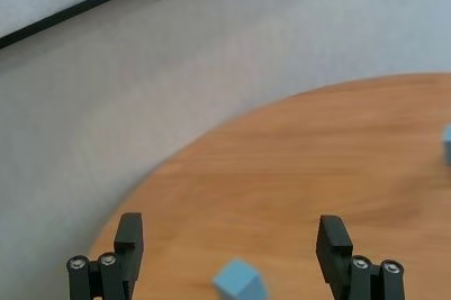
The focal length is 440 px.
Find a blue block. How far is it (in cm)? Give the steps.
Position in the image: (238, 284)
Edges: (220, 296), (261, 276)
Span in the image = √((261 − 220)² + (296 − 276)²) = 46 px
Physical span ≈ 3.6 cm
Depth = focal length × physical span ÷ span in the image = 440 × 3.6 ÷ 46 = 34.4 cm
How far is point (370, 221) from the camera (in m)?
0.403
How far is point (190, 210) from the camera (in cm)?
51.0
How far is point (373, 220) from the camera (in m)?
0.403
